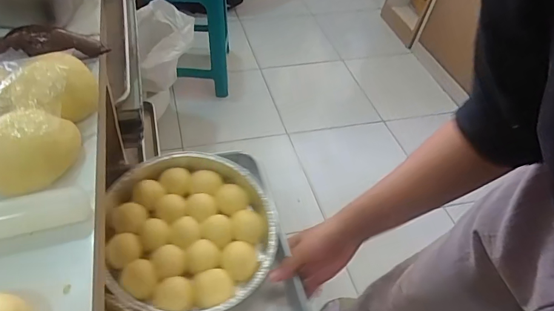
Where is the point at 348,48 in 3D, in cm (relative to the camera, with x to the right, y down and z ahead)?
(33.8, -52.9, 193.1)

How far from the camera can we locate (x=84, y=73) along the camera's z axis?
0.334 m

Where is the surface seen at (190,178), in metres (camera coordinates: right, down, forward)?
(-0.125, 0.033, 0.541)

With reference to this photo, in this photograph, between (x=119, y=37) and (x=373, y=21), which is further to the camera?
(x=373, y=21)

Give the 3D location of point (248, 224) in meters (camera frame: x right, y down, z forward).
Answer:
(-0.039, 0.089, 0.513)

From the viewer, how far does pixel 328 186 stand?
132.8 cm

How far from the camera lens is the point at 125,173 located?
513mm

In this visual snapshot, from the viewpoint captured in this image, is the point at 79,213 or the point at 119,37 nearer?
the point at 79,213

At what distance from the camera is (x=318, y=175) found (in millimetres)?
1334

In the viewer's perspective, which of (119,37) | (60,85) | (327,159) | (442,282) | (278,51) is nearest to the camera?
(60,85)

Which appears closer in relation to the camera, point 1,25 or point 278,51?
point 1,25

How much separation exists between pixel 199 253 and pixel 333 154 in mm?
977

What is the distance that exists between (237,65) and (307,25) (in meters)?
0.532

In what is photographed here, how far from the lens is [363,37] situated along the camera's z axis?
6.605 feet

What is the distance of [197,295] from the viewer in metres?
0.452

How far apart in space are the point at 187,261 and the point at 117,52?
0.381 m

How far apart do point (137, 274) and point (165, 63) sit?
2.473 feet

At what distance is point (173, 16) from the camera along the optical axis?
3.756 feet

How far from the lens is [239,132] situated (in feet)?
4.670

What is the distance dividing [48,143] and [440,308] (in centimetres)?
73.6

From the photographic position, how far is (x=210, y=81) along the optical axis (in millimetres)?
1538

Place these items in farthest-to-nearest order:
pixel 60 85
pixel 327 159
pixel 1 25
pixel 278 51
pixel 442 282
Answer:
pixel 278 51, pixel 327 159, pixel 442 282, pixel 1 25, pixel 60 85

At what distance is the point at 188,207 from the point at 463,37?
1652mm
